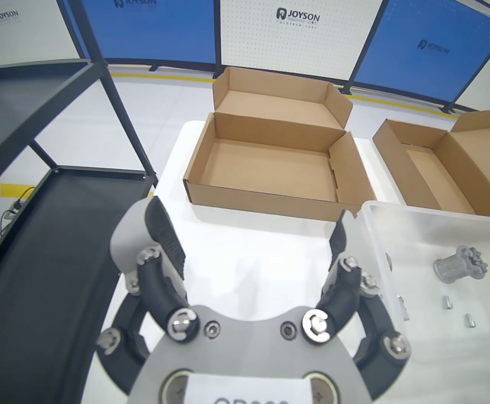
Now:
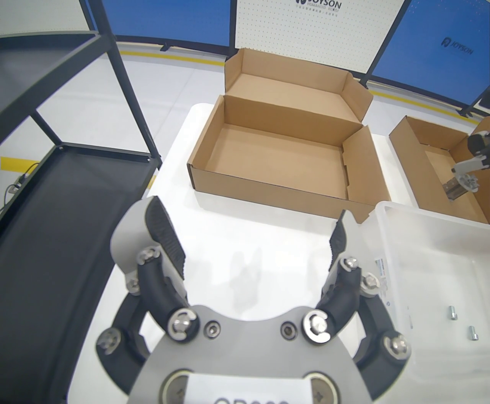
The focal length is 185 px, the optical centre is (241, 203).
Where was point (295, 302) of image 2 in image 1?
[294, 303]
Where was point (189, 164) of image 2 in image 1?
[185, 179]
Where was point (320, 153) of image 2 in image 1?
[309, 160]
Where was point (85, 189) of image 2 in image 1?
[83, 209]
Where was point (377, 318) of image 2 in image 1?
on the gripper
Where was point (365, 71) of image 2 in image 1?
[347, 78]
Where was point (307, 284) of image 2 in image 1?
[305, 286]
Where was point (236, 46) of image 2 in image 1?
[223, 62]
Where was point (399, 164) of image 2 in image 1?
[384, 164]
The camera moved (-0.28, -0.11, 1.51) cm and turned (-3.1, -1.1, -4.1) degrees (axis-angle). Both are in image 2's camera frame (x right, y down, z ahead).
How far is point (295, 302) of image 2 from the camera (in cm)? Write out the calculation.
Same point in image 1: (294, 303)
Lens distortion: small
Without the rotation = (294, 303) rotated by (3.1, 1.1, 4.1) degrees = (290, 294)
Disparity in y = 294 − 302 = -8 px, too small to triangulate
Estimated depth ≈ 25.2 cm
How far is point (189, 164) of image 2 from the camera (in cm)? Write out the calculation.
Same point in image 1: (185, 179)
Lens distortion: small
Without the rotation = (185, 179) rotated by (3.1, 1.1, 4.1) degrees = (191, 165)
Disparity in x = 191 − 189 = 2 px, too small to triangulate
Estimated depth ≈ 26.9 cm
